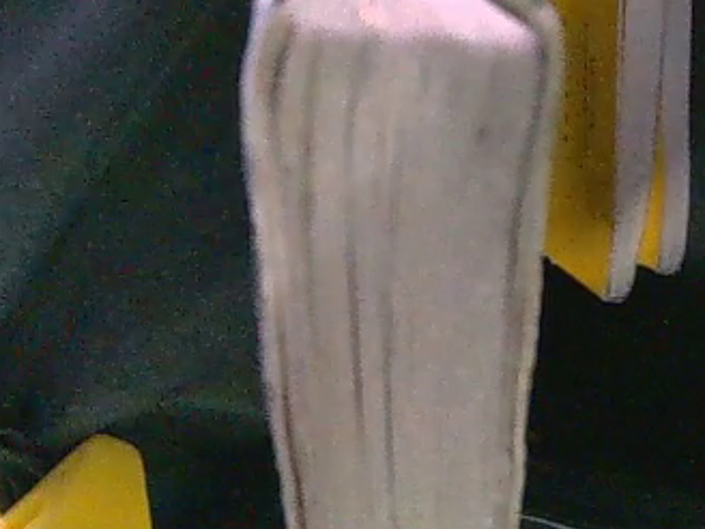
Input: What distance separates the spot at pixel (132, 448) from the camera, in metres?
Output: 0.229 m.
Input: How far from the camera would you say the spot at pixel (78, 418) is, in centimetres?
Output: 21.8 cm.
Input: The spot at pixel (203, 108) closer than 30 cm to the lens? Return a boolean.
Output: True
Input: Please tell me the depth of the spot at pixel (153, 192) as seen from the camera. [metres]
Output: 0.197 m.
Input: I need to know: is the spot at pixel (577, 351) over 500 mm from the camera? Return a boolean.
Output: False
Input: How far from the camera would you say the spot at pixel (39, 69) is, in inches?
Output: 6.9 in.
